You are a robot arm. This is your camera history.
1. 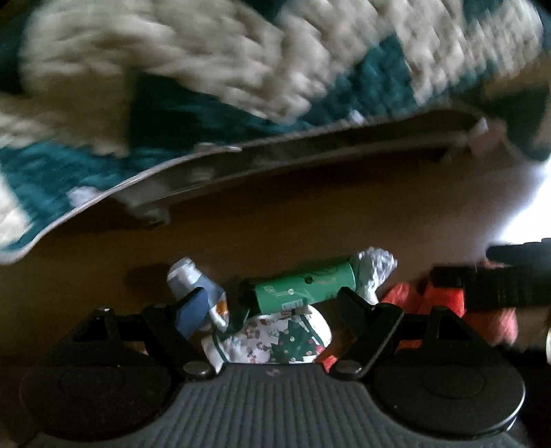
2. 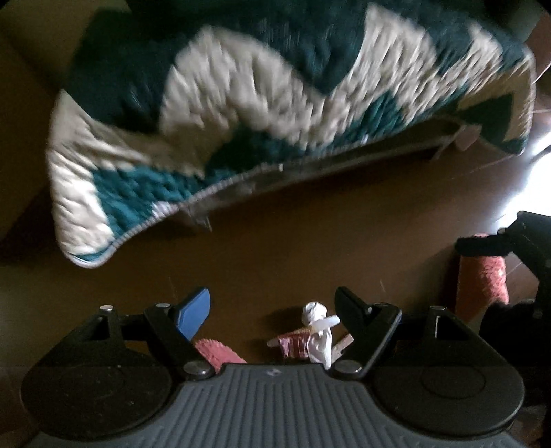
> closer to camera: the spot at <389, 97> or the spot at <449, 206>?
the spot at <389, 97>
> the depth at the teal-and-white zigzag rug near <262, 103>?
0.172 metres
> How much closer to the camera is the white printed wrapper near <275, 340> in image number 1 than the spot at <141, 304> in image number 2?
0.176 metres
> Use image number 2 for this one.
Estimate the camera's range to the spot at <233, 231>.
0.505 metres
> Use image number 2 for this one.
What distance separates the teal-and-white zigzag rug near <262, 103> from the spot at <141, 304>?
0.487 metres
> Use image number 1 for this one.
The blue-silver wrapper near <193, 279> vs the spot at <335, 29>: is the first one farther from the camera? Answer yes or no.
yes
